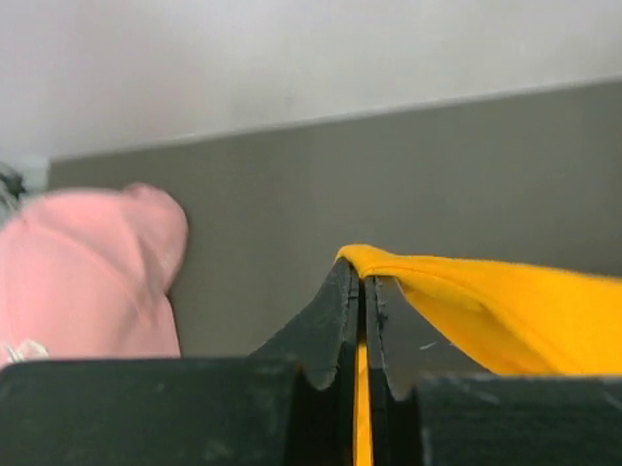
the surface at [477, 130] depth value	0.493 metres
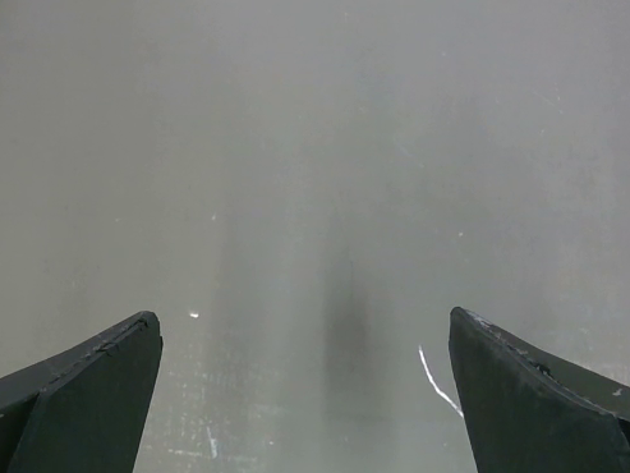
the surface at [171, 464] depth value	0.227 metres
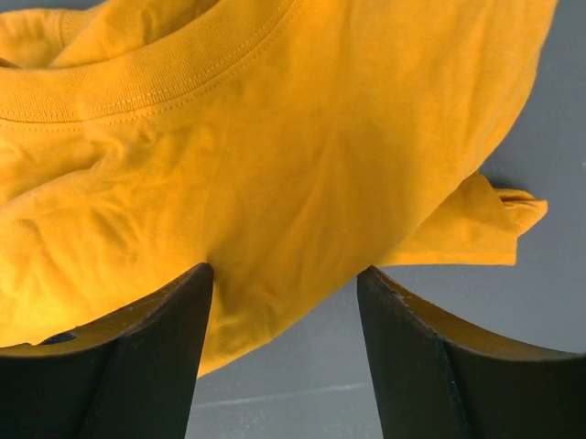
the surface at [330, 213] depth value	0.136 metres
